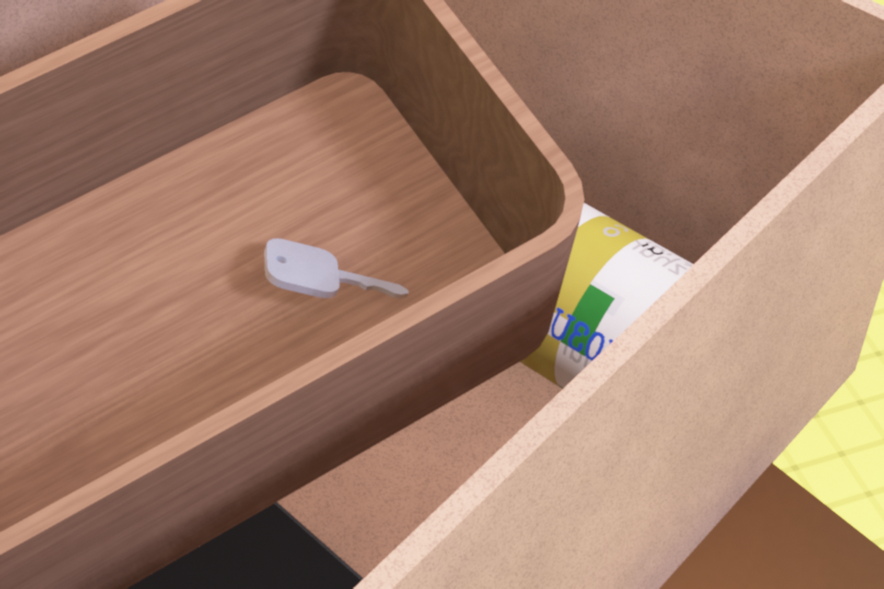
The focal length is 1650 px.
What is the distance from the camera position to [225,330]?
56.1 cm

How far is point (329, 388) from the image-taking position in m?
0.484

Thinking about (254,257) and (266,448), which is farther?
(254,257)

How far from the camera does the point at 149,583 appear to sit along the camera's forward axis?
23.18 inches

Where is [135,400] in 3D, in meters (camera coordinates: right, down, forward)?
(-0.101, 0.035, 0.547)

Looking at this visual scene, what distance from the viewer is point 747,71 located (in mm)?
620

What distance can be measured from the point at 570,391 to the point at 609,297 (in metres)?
0.173

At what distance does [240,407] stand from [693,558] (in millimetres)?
220

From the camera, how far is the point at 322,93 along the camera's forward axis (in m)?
0.608

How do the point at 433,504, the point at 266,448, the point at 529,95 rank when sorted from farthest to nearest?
the point at 529,95 > the point at 433,504 > the point at 266,448

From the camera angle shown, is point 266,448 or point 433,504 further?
point 433,504

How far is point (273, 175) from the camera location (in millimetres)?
590

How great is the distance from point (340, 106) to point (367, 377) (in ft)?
0.480

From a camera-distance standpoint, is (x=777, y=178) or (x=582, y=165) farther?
(x=582, y=165)

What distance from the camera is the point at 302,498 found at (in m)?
0.627

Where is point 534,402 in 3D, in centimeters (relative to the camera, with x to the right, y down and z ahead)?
(3.7, 4.3, 66.2)

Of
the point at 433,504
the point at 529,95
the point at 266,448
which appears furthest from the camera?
the point at 529,95

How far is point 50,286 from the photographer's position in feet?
1.852

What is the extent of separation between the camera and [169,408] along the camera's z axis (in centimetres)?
54.7

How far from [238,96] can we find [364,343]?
0.148m

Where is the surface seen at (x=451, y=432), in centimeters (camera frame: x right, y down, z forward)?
(0.4, 5.4, 65.1)

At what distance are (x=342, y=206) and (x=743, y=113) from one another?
0.163 m

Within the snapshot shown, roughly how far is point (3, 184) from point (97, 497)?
0.470 ft
